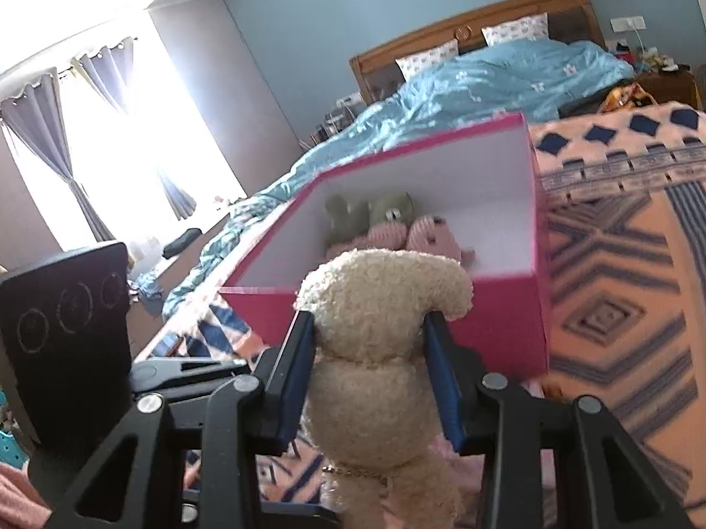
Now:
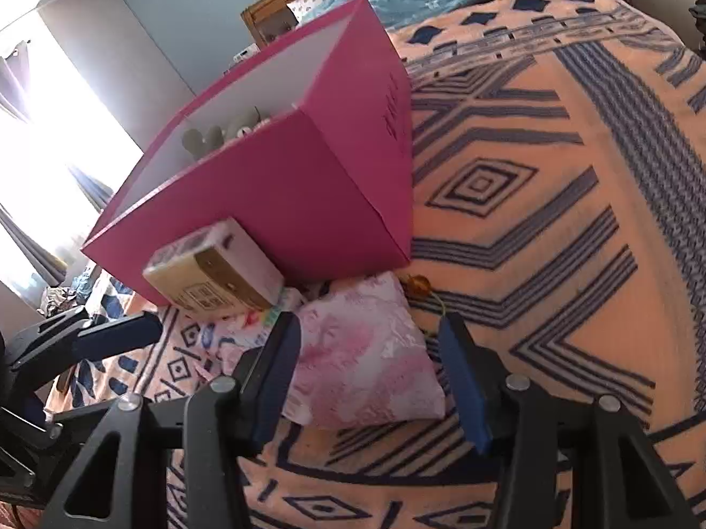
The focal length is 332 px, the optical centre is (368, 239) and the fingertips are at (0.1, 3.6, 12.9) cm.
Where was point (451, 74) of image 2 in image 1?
[581, 199]
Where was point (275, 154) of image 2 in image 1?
[502, 296]
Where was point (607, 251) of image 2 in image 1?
[681, 381]
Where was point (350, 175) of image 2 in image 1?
[544, 318]
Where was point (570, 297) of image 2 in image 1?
[652, 411]
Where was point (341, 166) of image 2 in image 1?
[541, 312]
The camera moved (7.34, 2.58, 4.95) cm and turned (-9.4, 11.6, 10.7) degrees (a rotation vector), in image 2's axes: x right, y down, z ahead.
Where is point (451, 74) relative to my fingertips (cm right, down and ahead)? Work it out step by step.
In image 1: (581, 199)
Lens distortion: too large to triangulate
Depth by eye ~ 28.7 cm
Right of the camera ~ 8.0 cm
Down from the camera ~ -16.1 cm
From the fingertips = (right, down, depth) - fingertips = (8.0, -16.1, 28.7) - (0.1, 3.6, 12.9) = (7.9, -19.7, 15.8) cm
Between the fingers? no
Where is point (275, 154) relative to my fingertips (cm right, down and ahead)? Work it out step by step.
In image 1: (502, 296)
Lens distortion: too large to triangulate
Depth by eye ~ 12.6 cm
Right of the camera ~ -3.7 cm
Down from the camera ~ -3.4 cm
From the fingertips = (right, down, depth) - fingertips = (-3.7, -3.4, 12.6) - (0.1, 3.6, 12.9) = (-3.8, -7.0, -0.3) cm
Between the fingers? no
